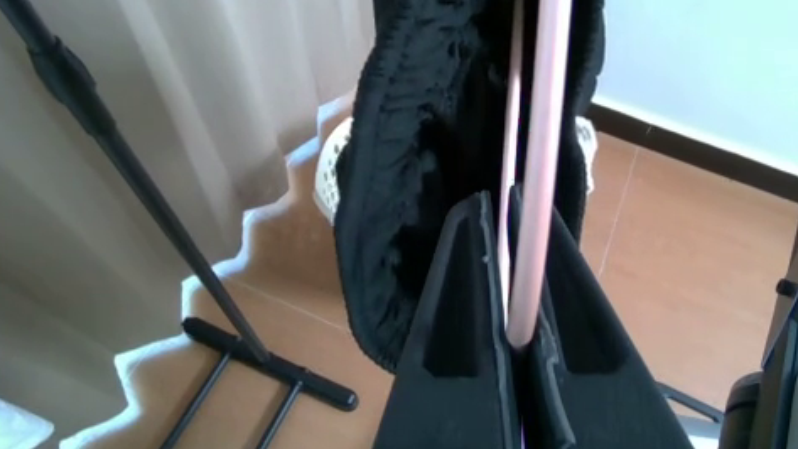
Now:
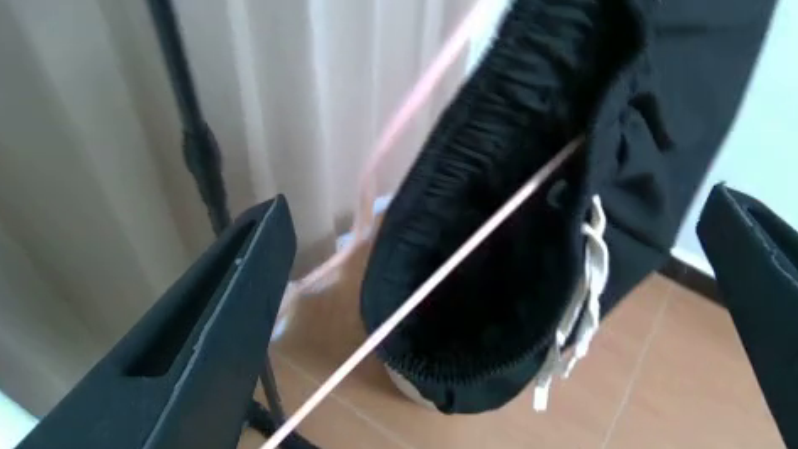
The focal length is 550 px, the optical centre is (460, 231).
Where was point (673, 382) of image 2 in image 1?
[648, 244]
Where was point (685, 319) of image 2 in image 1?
[654, 181]
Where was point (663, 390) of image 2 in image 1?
[639, 254]
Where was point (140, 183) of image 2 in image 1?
[31, 126]
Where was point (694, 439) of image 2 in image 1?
[672, 296]
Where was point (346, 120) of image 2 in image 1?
[259, 21]
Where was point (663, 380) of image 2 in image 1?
[638, 244]
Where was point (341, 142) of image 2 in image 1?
[260, 48]
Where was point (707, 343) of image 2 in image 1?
[677, 201]
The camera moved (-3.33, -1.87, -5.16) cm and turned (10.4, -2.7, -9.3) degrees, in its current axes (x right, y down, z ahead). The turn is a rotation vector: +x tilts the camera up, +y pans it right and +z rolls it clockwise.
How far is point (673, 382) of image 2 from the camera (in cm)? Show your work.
Match in image 1: (648, 244)
Lens distortion: small
Corrected for the turn = (648, 244) rotated by (-10.4, 2.7, 9.3) degrees = (670, 380)
Disparity in x = 670 − 673 = -3 px, too small to triangulate
Depth ≈ 132.7 cm
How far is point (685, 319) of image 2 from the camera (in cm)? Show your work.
Match in image 1: (654, 181)
Lens distortion: small
Corrected for the turn = (654, 181) rotated by (-10.4, 2.7, 9.3) degrees = (682, 316)
Disparity in x = 682 − 685 = -3 px, too small to triangulate
Depth ≈ 145.6 cm
